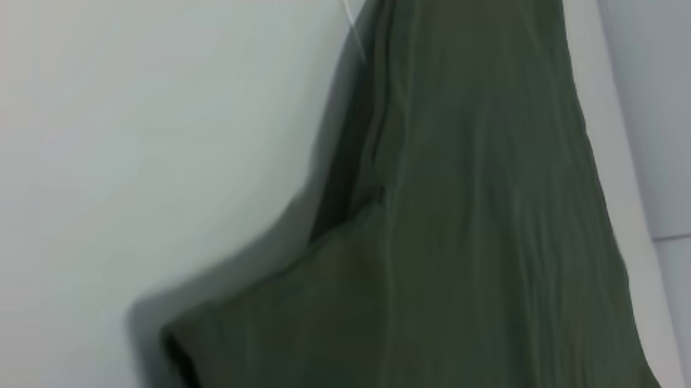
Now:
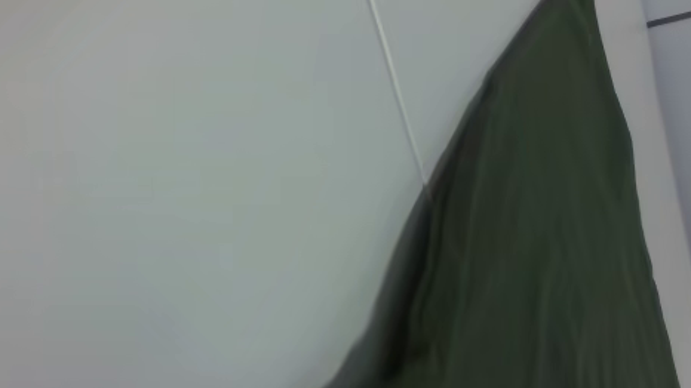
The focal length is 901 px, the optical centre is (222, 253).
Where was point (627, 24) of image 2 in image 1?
out of view
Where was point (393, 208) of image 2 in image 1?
[328, 50]
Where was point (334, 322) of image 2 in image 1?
[275, 162]
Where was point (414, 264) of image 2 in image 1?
[353, 108]
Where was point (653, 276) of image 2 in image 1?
[586, 131]
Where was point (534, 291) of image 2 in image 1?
[472, 140]
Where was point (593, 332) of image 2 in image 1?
[531, 183]
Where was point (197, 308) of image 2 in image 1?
[133, 140]
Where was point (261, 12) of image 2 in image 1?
out of view
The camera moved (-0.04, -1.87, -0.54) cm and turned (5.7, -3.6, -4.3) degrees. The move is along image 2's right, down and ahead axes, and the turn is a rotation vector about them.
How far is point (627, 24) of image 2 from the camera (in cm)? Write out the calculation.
Match in image 1: out of view, so can't triangulate
Depth by eye: about 72.0 cm
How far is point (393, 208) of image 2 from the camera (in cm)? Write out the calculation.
Match in image 1: (328, 50)
Lens distortion: small
Without the rotation = (328, 50) rotated by (-5.7, 3.6, 4.3) degrees = (395, 151)
Parallax in y = 151 - 208 = -57 px
Pixels from centre = 151 - 253 = -102 px
Depth = (focal length * move down - pixels from centre * move ahead) / parallax = (901 * (-1.87) - (-102) * (-0.54)) / (-57) = (-1684.87 - 55.08) / (-57) = -1739.95 / (-57) = 30.5 cm
